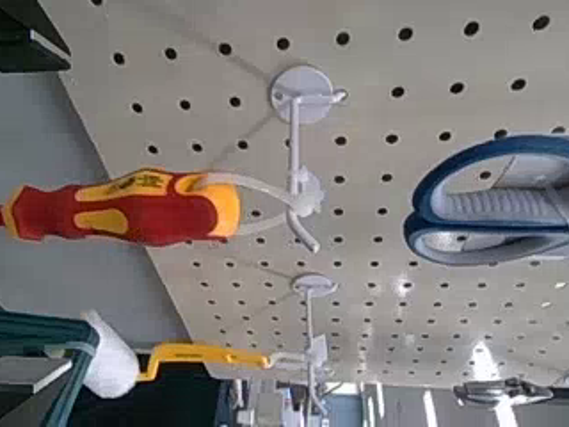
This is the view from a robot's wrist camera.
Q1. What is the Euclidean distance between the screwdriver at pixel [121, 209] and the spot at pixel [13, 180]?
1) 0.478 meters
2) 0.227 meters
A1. 2) 0.227 meters

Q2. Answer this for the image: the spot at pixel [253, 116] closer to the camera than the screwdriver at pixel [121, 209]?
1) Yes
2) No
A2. 2) No

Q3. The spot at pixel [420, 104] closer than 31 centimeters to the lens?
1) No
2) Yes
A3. 2) Yes

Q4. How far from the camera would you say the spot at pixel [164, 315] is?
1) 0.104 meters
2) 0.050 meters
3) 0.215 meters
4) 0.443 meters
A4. 4) 0.443 meters

